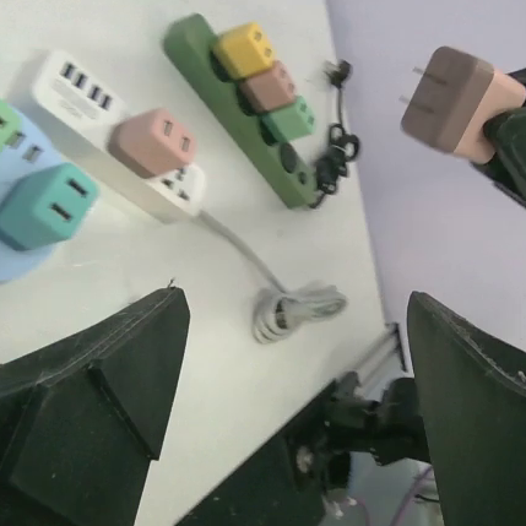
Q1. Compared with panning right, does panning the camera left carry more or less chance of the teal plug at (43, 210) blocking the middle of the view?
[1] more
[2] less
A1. [1] more

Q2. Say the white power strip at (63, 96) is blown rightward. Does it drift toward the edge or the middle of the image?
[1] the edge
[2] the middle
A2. [2] the middle

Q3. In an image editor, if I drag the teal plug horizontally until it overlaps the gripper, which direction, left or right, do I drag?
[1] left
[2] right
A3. [2] right

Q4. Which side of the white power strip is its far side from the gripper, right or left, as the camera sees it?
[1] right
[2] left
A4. [2] left

